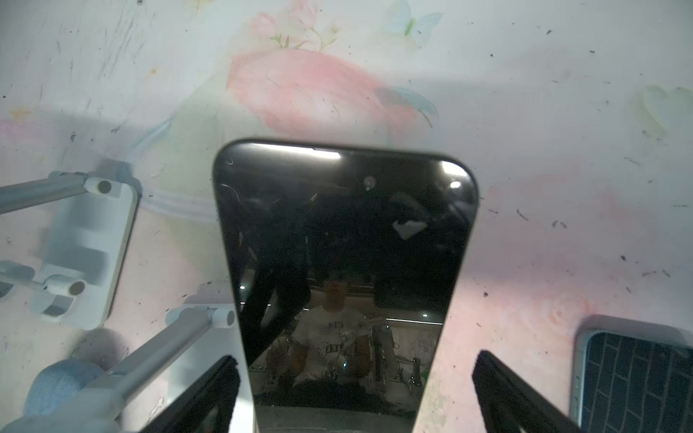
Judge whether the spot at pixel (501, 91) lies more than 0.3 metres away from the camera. no
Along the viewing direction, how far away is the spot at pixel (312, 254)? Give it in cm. 7.1 centimetres
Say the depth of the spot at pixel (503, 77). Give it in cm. 19.3 centimetres
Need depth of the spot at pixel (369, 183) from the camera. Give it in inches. 2.4 inches
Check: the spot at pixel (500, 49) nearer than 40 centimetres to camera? yes
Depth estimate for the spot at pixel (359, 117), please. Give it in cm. 19.9 centimetres
